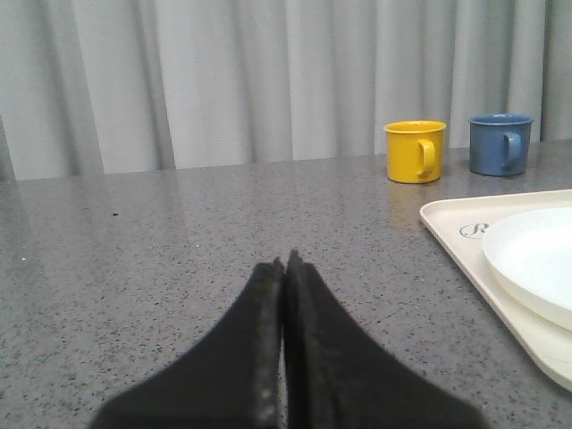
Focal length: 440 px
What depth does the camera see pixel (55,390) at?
0.249 m

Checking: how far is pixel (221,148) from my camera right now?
0.720 m

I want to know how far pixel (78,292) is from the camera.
0.358 m

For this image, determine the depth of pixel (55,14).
0.667 m

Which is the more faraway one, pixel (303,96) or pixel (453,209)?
pixel (303,96)

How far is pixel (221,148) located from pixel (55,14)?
0.315 m

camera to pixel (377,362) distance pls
0.072 m

